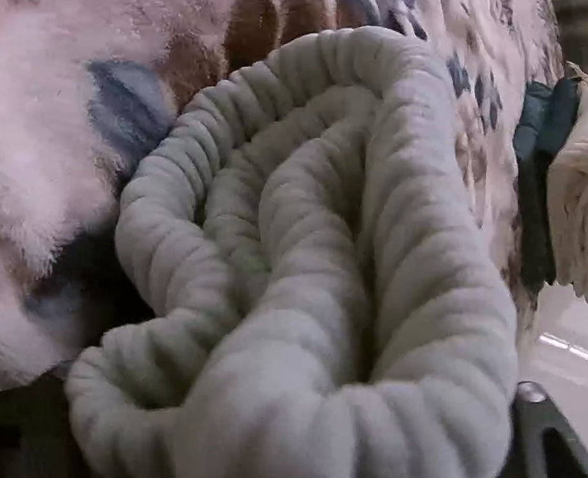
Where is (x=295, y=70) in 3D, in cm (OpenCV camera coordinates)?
(0.1, -5.3, 11.7)

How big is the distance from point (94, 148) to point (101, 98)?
0.015 meters

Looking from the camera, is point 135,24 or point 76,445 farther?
point 135,24

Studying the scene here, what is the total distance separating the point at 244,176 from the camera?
114 millimetres

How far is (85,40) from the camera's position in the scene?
0.307 ft

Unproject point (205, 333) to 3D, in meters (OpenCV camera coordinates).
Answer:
(-0.018, 0.020, 0.078)

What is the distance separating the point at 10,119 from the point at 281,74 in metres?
0.084

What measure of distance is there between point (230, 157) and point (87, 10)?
0.065m

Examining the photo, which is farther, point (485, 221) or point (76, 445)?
point (485, 221)

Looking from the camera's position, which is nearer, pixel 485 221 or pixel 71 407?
pixel 71 407

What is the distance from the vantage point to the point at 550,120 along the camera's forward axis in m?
0.512

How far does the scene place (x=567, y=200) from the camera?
460 millimetres

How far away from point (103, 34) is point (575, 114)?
0.665 meters

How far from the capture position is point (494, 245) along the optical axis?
408 mm

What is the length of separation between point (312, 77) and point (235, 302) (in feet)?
0.244

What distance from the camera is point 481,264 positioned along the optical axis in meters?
0.067

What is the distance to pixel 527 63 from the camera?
0.593 m

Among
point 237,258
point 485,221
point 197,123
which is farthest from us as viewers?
point 485,221

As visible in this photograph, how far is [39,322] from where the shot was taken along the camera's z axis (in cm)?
9.3

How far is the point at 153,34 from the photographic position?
110 millimetres

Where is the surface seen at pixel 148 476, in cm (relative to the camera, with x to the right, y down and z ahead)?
(-2.4, 4.3, 5.8)

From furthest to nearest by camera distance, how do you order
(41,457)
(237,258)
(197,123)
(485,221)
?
(485,221) → (197,123) → (237,258) → (41,457)
